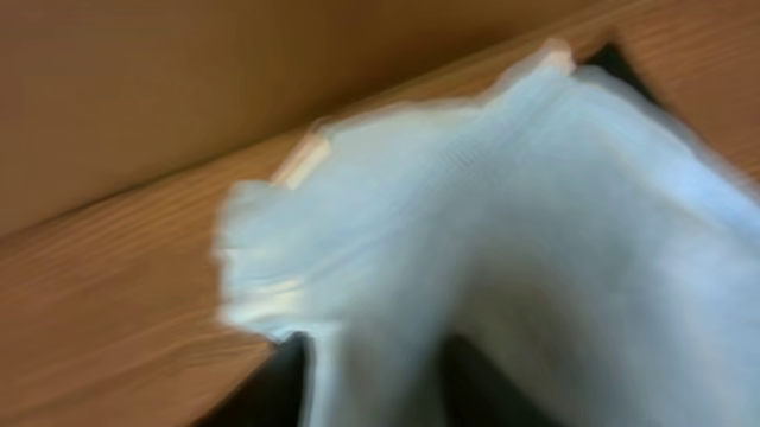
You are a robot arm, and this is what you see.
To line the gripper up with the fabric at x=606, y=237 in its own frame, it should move 13 centimetres right and 4 centimetres down.
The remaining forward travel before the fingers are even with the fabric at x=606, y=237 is 13 centimetres.
